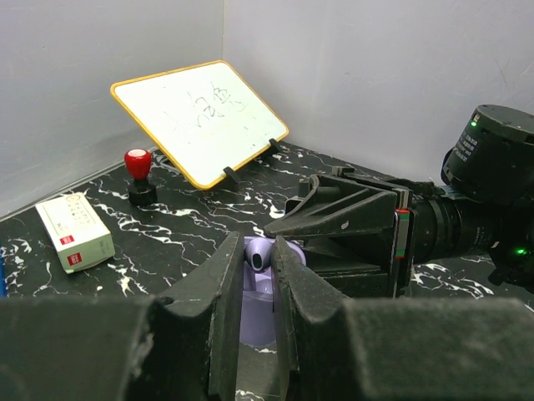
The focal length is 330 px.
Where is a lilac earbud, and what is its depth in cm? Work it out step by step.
Pixel: (259, 248)
Endpoints: (256, 272), (259, 237)
Size in pixels = sqrt((259 - 256)^2 + (272 - 237)^2) = 35 px
Real size: about 1.8 cm
Distance from the camera = focal length * real size / size in pixels = 330 * 1.8 / 35 = 17.0 cm
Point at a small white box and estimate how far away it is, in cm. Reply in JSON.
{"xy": [82, 241], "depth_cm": 35.1}
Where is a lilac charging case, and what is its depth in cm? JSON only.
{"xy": [256, 333], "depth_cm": 15.4}
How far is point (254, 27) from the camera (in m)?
0.677
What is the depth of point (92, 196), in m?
0.486
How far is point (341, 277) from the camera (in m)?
0.190
